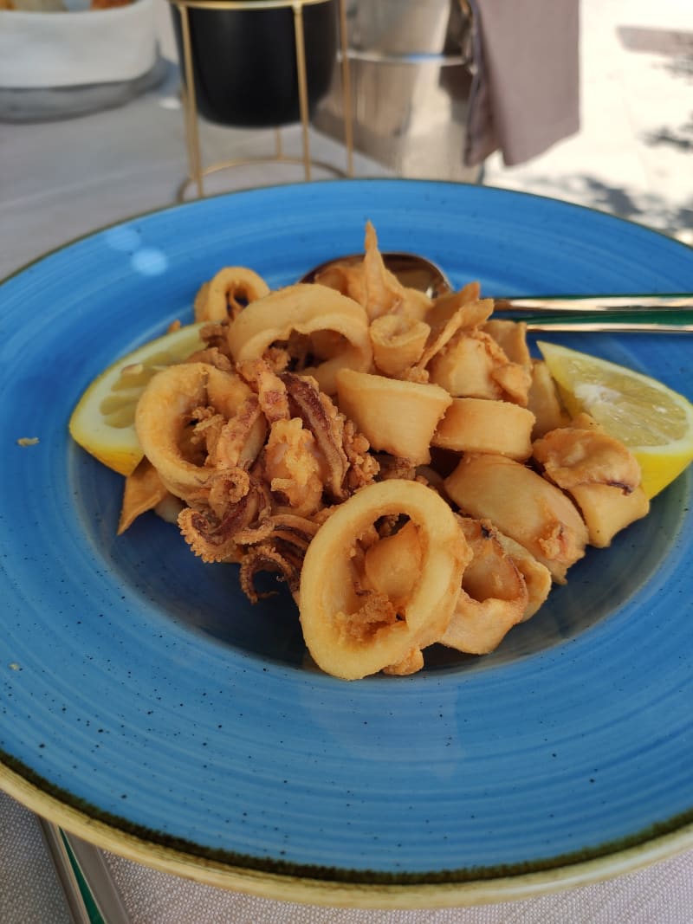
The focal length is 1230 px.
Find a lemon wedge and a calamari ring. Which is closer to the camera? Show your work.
Lemon wedge: pixel (123, 396), depth ≈ 44.9 cm
Calamari ring: pixel (345, 598), depth ≈ 37.6 cm
Compare the depths: 37.6 < 44.9
Closer: calamari ring
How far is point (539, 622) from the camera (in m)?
0.400
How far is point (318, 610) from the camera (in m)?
0.364
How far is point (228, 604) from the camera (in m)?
0.416
